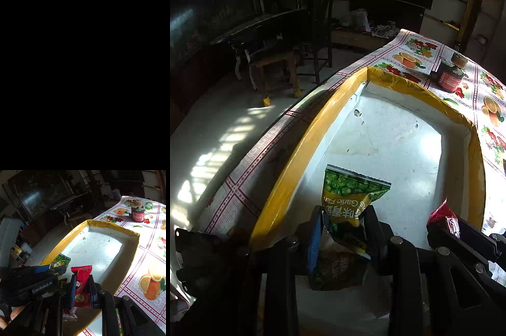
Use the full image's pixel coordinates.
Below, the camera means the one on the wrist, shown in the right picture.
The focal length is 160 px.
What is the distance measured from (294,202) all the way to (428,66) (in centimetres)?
42.3

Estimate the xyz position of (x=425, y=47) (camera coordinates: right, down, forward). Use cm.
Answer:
(25.8, -36.3, 31.8)

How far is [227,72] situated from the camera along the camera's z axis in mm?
1697

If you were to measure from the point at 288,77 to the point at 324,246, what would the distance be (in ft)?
5.60

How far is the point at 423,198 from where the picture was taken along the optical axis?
155 mm

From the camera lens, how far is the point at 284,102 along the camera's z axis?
130.5 cm

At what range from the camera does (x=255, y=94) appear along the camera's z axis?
54.28 inches

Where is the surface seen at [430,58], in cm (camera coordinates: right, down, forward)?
(25.4, -30.7, 30.6)

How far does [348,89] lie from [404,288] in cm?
17.9

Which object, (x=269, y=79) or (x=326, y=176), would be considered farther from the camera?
(x=269, y=79)

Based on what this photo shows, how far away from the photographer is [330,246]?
0.11 m

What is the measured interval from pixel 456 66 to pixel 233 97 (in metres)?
1.98

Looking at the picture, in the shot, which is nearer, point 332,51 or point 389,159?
point 389,159

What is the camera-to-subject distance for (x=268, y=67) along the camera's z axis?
1.28 metres

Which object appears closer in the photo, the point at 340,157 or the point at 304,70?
the point at 340,157

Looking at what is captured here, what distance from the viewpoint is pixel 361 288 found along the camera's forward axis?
0.374 ft

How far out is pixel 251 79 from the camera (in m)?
1.28
